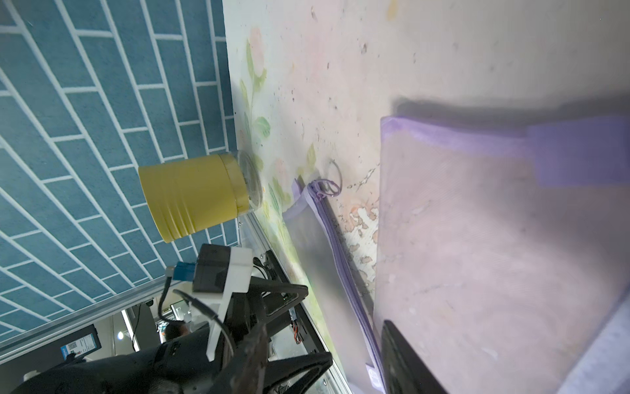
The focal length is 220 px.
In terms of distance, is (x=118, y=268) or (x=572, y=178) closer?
(x=572, y=178)

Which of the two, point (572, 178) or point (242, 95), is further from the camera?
point (242, 95)

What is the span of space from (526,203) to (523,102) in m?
0.038

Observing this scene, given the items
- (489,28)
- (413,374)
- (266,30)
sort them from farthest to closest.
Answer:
1. (266,30)
2. (489,28)
3. (413,374)

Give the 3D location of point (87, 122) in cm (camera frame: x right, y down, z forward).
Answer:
(-34.1, -11.1, 32.8)

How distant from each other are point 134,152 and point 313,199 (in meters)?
0.370

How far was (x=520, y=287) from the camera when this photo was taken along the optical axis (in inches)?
4.04

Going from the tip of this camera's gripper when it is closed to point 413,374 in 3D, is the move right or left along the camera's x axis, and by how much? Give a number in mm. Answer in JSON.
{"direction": "right", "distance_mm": 28}

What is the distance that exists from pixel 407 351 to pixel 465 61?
0.111 meters

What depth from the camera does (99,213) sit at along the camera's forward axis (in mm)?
424

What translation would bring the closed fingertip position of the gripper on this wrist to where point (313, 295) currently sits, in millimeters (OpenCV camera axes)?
(-6, 75, 225)

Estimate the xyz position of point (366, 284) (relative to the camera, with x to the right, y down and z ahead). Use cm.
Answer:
(4.5, 7.0, 20.4)

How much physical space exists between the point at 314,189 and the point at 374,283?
0.097 meters

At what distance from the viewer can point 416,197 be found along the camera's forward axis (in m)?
0.134

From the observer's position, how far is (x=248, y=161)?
0.386 m

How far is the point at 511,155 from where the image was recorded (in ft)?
0.301

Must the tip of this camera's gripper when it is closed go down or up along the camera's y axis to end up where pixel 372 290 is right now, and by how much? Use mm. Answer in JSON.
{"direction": "down", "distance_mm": 22}

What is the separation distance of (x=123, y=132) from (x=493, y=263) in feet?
1.625

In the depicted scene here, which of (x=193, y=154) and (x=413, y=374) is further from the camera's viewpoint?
(x=193, y=154)

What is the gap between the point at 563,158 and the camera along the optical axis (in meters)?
0.080

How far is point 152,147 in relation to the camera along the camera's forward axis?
400 millimetres

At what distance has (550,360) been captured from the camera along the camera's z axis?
10.1 cm

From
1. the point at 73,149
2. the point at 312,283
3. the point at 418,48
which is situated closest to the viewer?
the point at 418,48

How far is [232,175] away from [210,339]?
9.40 inches

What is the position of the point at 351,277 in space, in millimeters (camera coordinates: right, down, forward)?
(33, 67, 216)

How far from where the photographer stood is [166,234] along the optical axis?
0.326 m

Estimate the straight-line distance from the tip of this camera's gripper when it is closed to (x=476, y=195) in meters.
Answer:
0.094
